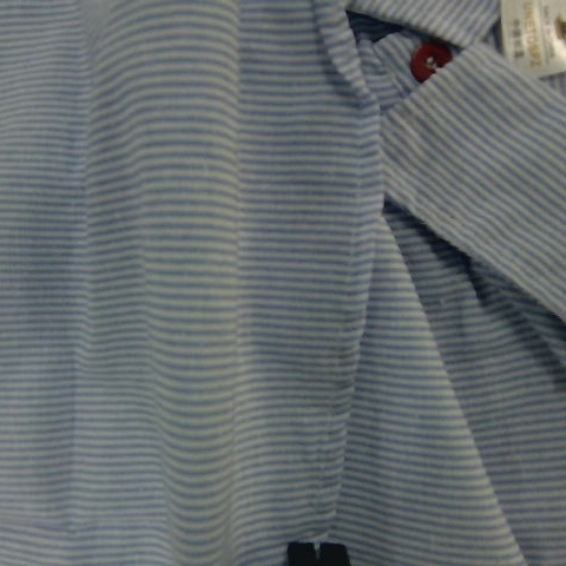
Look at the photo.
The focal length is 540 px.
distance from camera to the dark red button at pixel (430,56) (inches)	6.1
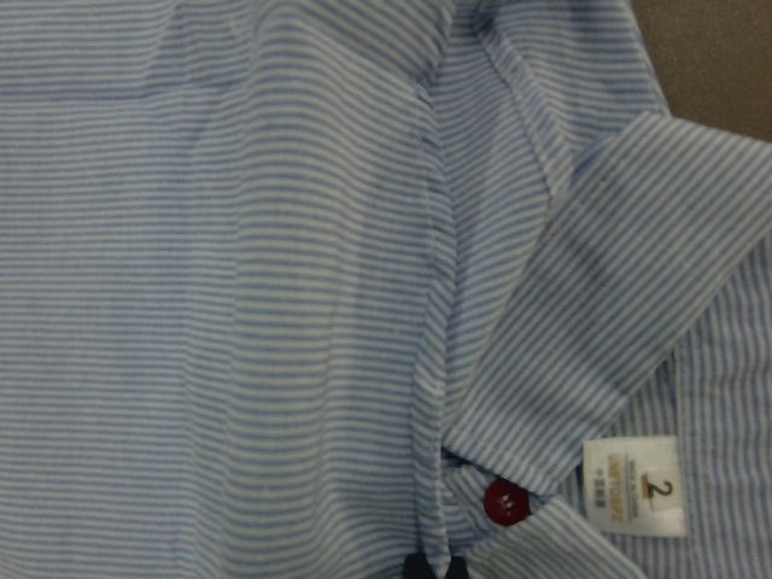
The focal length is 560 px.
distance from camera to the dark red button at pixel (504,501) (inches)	5.9
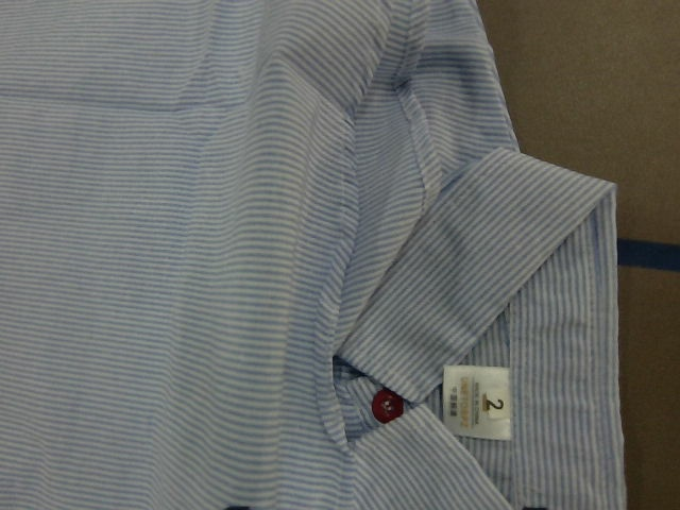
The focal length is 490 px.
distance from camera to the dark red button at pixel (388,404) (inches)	7.3
